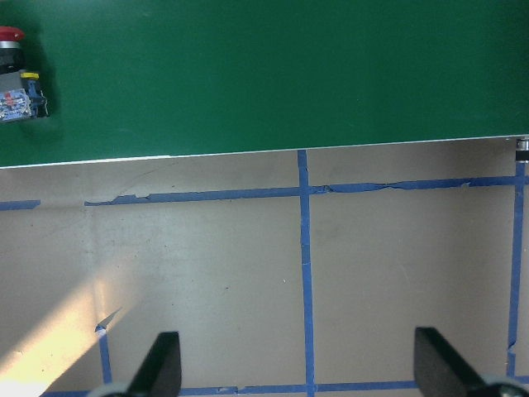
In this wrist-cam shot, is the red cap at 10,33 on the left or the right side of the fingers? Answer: I'm going with left.
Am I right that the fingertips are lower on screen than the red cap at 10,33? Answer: Yes.
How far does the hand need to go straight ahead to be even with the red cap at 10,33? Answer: 0.186 m ahead.
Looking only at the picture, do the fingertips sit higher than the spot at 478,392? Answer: Yes.
